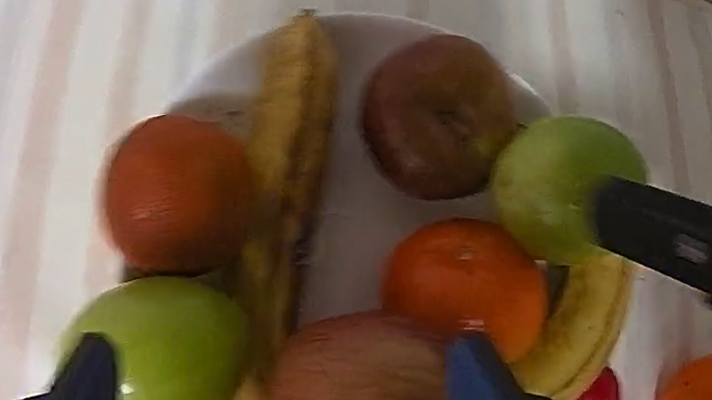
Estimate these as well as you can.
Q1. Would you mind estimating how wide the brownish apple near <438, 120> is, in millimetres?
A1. Maybe 59 mm.

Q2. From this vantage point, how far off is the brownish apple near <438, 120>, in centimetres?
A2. Estimated at 21 cm.

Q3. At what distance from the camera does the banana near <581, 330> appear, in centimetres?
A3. Close to 20 cm.

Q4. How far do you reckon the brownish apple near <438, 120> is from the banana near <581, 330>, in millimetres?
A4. Around 101 mm.

